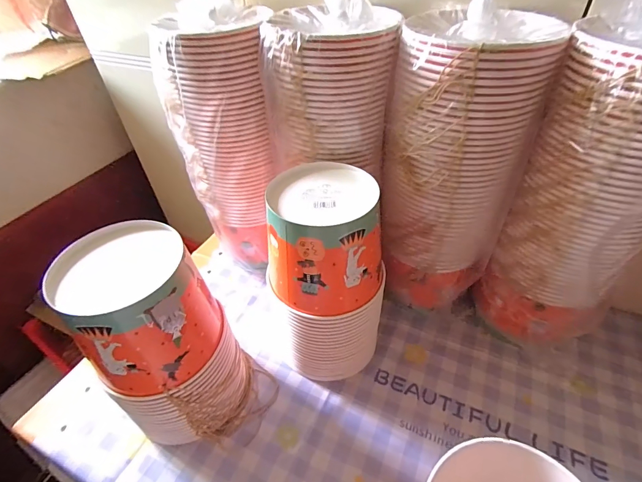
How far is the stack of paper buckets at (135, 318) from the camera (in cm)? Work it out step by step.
Opposite edges: (98, 229), (220, 437)
Physical size ≈ 30.4 cm
Size in pixels = √((220 - 98)² + (437 - 229)²) = 241 px
Focal length ≈ 350 px
Depth = focal length × physical size / size in pixels = 350 × 30.4 / 241 = 44.1 cm
